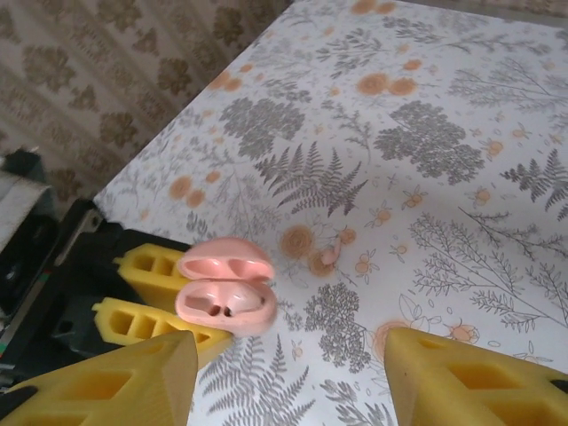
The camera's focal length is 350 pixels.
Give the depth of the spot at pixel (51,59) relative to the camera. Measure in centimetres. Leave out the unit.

51.1

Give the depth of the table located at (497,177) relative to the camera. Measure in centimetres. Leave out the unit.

33.7

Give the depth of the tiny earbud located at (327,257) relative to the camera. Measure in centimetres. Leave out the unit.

36.0

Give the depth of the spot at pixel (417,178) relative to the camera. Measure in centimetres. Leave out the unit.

37.0

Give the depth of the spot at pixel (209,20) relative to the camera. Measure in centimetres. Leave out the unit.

63.2

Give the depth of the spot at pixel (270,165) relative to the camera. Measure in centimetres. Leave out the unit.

46.1

